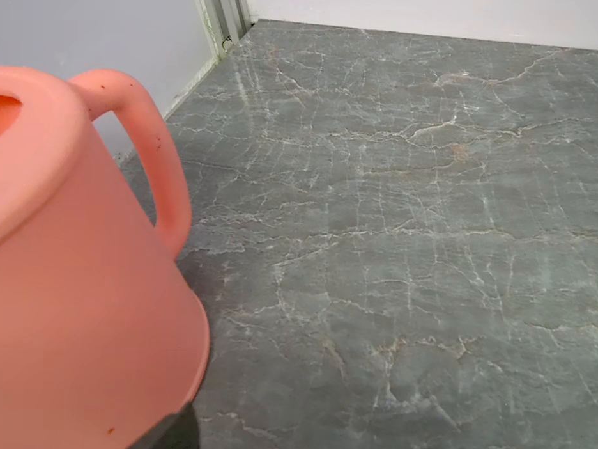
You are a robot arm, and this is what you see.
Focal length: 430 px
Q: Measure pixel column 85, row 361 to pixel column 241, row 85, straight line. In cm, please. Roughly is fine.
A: 26 centimetres
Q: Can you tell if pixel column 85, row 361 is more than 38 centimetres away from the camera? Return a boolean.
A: false
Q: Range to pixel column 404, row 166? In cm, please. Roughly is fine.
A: 28 centimetres
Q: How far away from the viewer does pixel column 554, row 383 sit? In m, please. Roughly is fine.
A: 0.17 metres
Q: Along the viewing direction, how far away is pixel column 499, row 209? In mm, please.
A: 240 millimetres
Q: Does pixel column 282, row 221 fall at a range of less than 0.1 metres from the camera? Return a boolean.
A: false
